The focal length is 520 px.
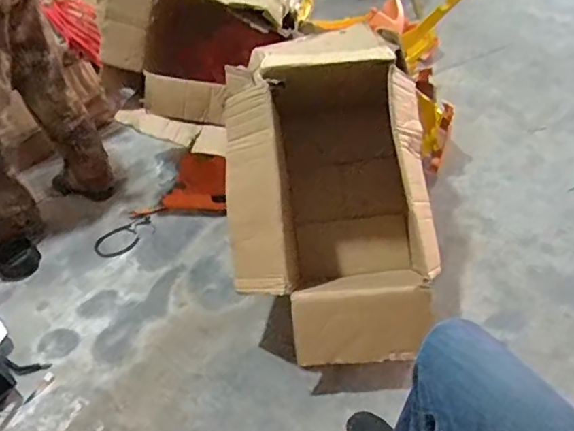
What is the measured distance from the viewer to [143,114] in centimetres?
146.8

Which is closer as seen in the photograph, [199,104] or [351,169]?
[351,169]

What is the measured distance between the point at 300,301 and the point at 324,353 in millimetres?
128

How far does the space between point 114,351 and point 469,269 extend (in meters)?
0.929

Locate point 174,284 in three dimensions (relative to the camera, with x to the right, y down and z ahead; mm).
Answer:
(-309, 191, 1466)

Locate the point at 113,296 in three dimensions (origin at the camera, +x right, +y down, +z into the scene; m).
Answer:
(-0.469, 0.219, 1.449)

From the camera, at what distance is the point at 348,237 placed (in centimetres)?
145.1

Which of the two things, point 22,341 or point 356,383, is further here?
point 22,341

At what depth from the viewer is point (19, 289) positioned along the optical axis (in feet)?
5.072

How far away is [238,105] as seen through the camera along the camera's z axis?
1150mm

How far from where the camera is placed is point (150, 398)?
1.203m

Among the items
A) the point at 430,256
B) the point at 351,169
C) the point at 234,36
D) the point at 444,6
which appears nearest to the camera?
the point at 430,256

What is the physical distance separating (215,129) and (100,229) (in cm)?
53.4

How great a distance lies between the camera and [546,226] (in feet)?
4.406

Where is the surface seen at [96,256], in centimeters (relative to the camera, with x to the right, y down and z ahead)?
(-56.9, 12.1, 160.1)

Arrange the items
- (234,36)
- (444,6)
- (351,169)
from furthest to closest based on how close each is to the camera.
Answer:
(444,6)
(234,36)
(351,169)

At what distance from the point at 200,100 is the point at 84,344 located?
70.2 centimetres

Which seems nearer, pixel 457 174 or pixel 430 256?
pixel 430 256

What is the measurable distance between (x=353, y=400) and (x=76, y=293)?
0.831m

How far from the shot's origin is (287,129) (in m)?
1.268

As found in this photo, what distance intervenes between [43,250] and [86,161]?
30.4cm

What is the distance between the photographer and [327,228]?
1447mm

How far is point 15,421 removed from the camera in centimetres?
121.8
